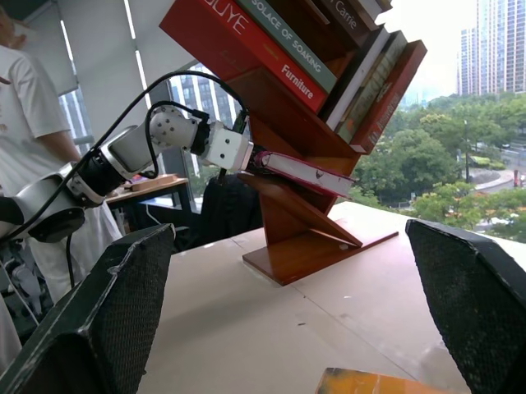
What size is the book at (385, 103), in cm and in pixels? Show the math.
Real span ≈ 19.8 cm
Edge pixels: (358, 152), (421, 41)
Apparent span = √((421 − 358)² + (152 − 41)²) = 128 px
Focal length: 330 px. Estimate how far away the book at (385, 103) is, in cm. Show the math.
Depth = focal length × real span / apparent span = 330 × 19.8 / 128 = 51.0 cm
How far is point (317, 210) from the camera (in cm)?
51.8
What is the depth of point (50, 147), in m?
0.993
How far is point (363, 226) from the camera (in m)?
0.638
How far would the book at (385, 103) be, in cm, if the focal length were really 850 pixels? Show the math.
Depth = focal length × real span / apparent span = 850 × 19.8 / 128 = 131.5 cm
